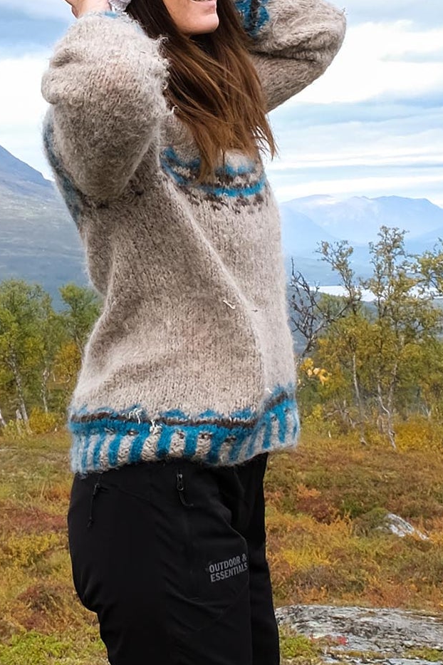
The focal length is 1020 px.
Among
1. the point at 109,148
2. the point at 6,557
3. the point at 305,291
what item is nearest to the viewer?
the point at 109,148

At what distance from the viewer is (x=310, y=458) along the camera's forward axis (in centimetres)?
2659

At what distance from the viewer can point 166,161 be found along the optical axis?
2.78 meters

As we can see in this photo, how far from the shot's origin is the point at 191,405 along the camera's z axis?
2696 mm

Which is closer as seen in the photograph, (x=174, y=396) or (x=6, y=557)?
(x=174, y=396)

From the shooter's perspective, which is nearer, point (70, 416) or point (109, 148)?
point (109, 148)

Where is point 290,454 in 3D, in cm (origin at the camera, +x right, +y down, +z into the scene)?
(196, 345, 2851)

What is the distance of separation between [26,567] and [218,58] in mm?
12463

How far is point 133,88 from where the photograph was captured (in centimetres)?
235

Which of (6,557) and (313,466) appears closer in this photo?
(6,557)

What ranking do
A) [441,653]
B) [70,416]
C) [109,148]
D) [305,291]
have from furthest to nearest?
[305,291]
[441,653]
[70,416]
[109,148]

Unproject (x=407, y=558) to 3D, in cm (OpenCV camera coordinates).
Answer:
(298, 362, 1601)

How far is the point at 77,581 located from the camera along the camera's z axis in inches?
112

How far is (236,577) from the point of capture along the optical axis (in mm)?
2717

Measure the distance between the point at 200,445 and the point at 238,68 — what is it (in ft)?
3.72

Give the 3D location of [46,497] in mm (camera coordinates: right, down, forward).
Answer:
(-3769, 3553, 21700)

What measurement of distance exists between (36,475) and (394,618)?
52.2 feet

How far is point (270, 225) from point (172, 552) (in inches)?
42.6

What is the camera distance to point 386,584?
1398 cm

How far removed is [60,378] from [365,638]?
6221cm

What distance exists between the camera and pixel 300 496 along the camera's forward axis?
21.5m

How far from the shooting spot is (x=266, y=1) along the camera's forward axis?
3592 mm

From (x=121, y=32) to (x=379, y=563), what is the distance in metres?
14.2
